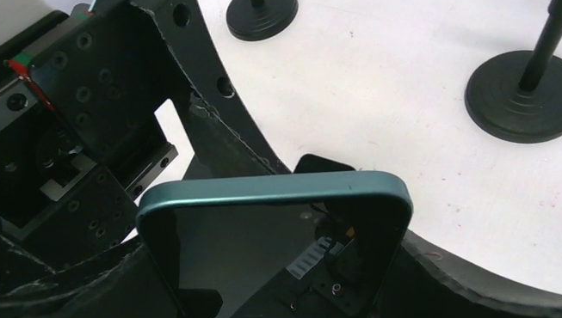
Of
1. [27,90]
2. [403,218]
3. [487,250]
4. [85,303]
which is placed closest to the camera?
[85,303]

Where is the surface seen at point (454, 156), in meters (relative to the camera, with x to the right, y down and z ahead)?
(0.183, -0.002, 0.388)

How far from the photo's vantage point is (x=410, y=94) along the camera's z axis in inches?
17.33

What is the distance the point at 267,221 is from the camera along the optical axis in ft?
0.309

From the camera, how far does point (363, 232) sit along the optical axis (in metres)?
0.099

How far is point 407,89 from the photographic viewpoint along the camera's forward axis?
444mm

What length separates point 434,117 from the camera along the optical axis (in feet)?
1.369

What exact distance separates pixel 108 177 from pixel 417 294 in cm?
12.4

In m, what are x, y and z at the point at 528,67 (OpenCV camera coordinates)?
(0.242, -0.089, 0.362)

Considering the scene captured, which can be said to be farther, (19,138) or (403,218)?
(19,138)

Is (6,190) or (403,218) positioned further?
(6,190)

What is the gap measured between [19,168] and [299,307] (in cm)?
10.6

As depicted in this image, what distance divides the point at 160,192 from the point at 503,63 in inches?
17.25

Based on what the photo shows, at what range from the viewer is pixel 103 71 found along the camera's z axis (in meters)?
0.133

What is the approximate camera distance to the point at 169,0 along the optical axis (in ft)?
0.421

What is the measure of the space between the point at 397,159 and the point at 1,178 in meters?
0.358

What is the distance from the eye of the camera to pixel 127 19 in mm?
132

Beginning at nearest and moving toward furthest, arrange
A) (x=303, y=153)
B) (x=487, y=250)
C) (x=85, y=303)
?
(x=85, y=303) < (x=487, y=250) < (x=303, y=153)

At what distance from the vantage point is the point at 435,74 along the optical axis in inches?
17.47

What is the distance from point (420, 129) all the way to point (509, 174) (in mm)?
99

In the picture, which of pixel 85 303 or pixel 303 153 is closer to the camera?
pixel 85 303

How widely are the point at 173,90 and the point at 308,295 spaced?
9.4 cm

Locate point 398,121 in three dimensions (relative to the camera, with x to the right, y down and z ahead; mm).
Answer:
(135, -43, 427)
